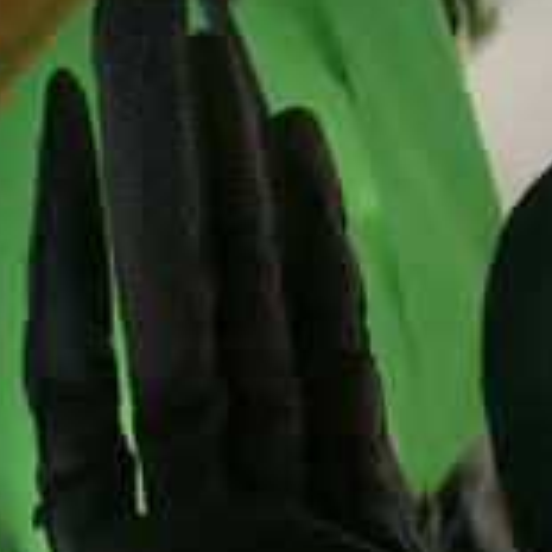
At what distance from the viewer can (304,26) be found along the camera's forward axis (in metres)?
1.236

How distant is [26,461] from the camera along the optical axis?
111.3 centimetres

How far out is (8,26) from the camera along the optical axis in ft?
0.941

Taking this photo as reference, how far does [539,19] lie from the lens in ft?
8.534

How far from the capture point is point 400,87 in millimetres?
1259

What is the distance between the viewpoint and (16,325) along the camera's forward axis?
1.106 meters

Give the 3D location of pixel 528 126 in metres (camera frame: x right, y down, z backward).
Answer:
(1.598, -0.530, -2.776)

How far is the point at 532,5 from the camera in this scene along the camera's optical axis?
8.531ft

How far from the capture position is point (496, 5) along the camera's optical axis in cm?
268.3

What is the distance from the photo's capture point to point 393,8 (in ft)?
4.089

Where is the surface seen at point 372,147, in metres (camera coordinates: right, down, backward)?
(0.284, -0.215, -1.262)

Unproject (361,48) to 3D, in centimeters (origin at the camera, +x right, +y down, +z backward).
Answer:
(24.8, -37.8, -125.0)

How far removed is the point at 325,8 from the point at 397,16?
0.208 m
